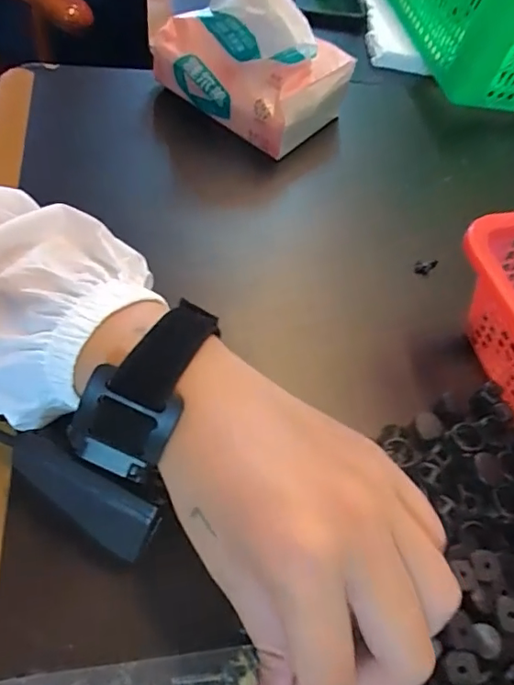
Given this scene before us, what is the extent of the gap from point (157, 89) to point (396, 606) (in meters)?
0.42

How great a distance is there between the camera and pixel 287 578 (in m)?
0.16

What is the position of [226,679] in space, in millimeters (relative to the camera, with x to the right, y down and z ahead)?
(-13, 137, 215)

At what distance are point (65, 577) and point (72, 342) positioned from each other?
0.12 m

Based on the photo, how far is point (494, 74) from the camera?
0.44 meters

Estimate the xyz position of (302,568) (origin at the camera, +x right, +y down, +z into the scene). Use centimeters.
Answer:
(1.4, 6.8, 15.8)

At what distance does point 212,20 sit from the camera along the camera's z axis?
15.62 inches

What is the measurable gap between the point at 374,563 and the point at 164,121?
0.39 m

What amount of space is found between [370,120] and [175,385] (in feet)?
1.33

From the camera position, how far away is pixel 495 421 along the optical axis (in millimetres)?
280

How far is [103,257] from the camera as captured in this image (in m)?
0.24

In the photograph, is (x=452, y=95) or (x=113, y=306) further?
(x=452, y=95)

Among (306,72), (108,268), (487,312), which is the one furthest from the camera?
(306,72)

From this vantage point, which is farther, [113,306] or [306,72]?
[306,72]

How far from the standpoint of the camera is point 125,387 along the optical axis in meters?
0.19

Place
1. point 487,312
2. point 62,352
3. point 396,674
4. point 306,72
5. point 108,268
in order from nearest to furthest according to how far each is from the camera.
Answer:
point 396,674, point 62,352, point 108,268, point 487,312, point 306,72

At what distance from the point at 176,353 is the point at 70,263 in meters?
0.07

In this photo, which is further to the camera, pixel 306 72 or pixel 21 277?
pixel 306 72

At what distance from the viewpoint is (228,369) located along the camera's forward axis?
0.21 meters

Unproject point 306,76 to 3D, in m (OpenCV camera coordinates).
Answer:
(0.036, -0.198, 0.374)

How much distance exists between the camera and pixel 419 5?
0.52m

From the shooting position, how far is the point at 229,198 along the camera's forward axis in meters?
0.45

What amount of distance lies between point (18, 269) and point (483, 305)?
0.820 ft
